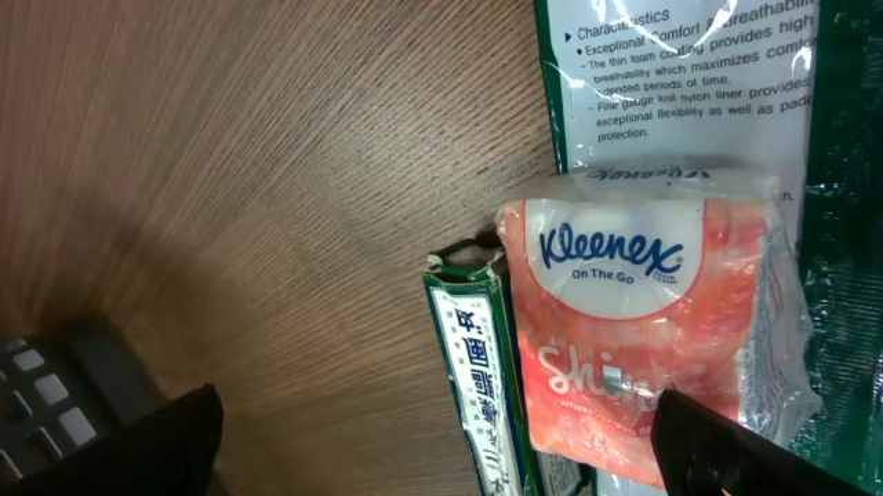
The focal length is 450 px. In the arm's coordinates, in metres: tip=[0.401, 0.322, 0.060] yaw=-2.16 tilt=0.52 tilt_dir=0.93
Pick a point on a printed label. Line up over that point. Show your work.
Printed label: at (614, 254)
Where the gripper would land: (504, 326)
Error right in the image ≈ 0.027 m
Error up in the image ≈ 0.032 m
Image right, in the arm's axes = (cos(yaw), sin(yaw)) = (cos(-2.16), sin(-2.16)) = (-0.556, -0.831)
Image up, in the arm's axes = (-sin(yaw), cos(yaw)) = (0.831, -0.556)
Move = error right × image right + error up × image up = 0.027 × (-0.556, -0.831) + 0.032 × (0.831, -0.556) = (0.012, -0.040) m
Target = tip + move = (0.401, 0.322) + (0.012, -0.040) = (0.413, 0.282) m
Distance to move = √(0.012² + (-0.040)²) = 0.042 m
Lined up to begin with (within 0.02 m)? 0.042 ≥ 0.02, so no
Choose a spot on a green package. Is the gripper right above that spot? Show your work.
Green package: at (467, 273)
Where the gripper would land: (504, 326)
Error right in the image ≈ -0.013 m
Error up in the image ≈ 0.012 m
Image right, in the arm's axes = (cos(yaw), sin(yaw)) = (cos(-2.16), sin(-2.16)) = (-0.556, -0.831)
Image up, in the arm's axes = (-sin(yaw), cos(yaw)) = (0.831, -0.556)
Move = error right × image right + error up × image up = -0.013 × (-0.556, -0.831) + 0.012 × (0.831, -0.556) = (0.017, 0.004) m
Target = tip + move = (0.401, 0.322) + (0.017, 0.004) = (0.418, 0.326) m
Distance to move = √(0.017² + 0.004²) = 0.017 m
Lined up (within 0.02 m)? 0.017 < 0.02, so yes
